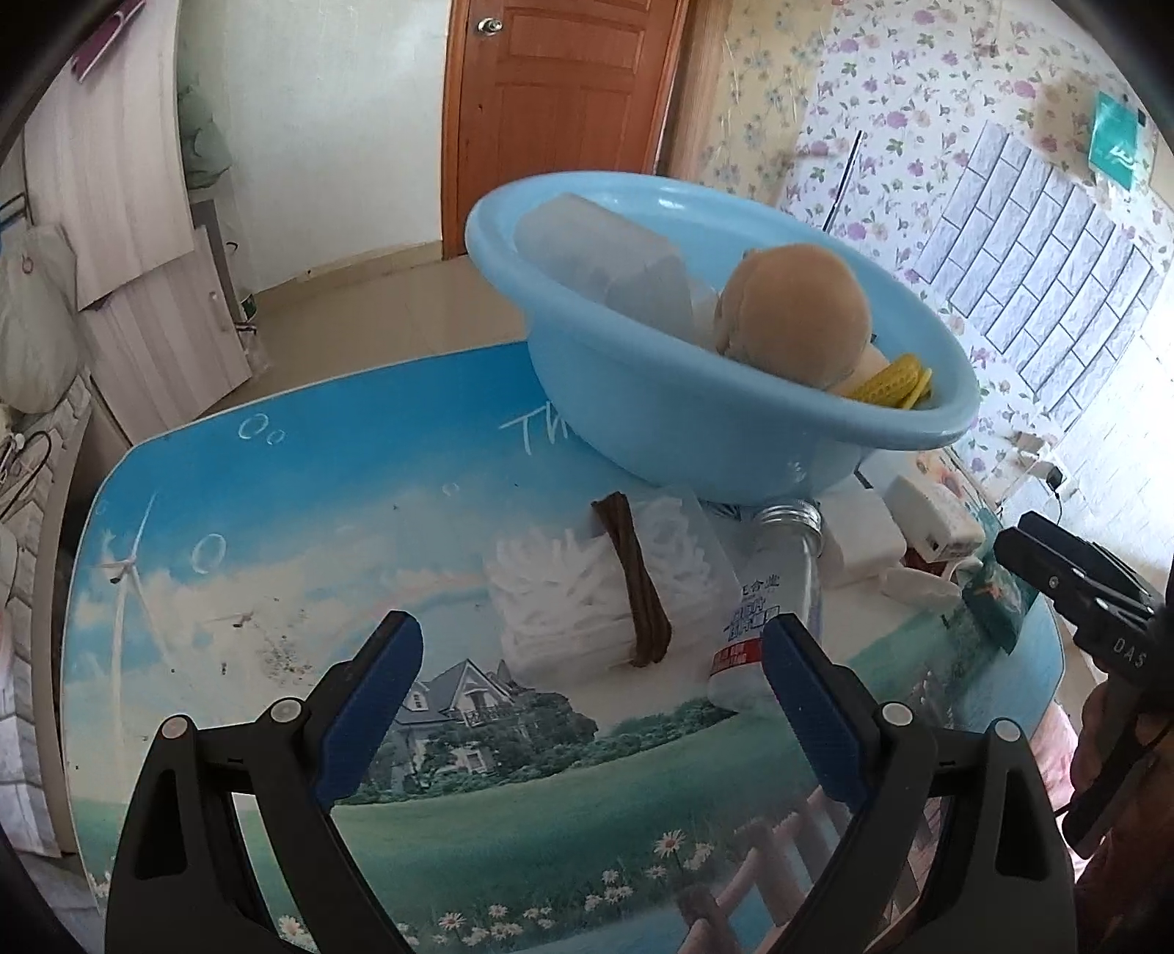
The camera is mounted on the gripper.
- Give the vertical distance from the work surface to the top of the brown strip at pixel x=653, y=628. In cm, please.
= 3.5
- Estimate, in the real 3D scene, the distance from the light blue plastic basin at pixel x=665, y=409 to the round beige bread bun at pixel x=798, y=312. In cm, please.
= 5.4
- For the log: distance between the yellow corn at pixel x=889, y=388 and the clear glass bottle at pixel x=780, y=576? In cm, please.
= 8.9
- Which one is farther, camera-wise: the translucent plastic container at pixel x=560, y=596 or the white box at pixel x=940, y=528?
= white box
